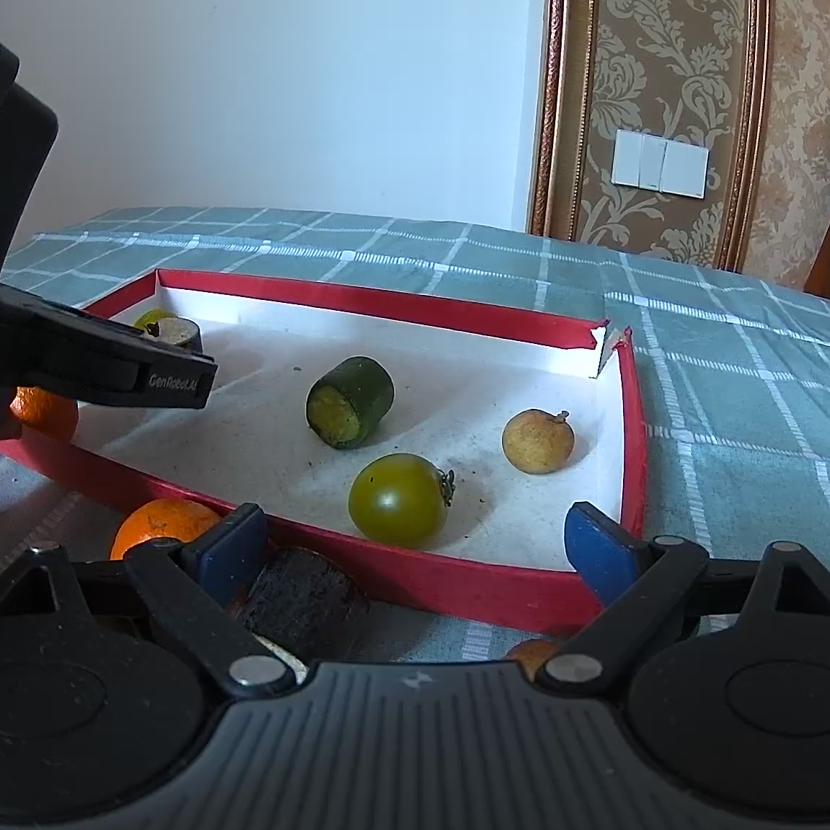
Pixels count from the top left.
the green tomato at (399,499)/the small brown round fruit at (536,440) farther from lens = small brown round fruit
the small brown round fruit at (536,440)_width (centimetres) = 3
